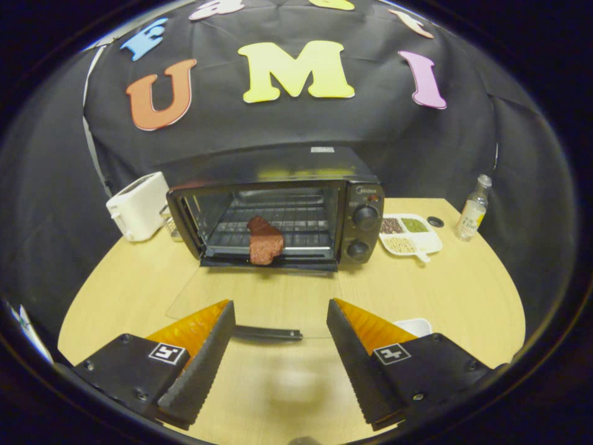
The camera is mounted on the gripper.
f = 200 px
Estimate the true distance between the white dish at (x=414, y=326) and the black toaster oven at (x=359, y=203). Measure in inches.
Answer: 8.5 in
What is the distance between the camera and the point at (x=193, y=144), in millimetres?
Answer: 570 mm
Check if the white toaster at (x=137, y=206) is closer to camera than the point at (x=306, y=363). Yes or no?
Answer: no
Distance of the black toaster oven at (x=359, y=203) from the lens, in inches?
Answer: 10.3 in
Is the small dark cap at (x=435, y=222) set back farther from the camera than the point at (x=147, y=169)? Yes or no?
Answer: no
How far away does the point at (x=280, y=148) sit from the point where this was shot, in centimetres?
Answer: 60.0 cm
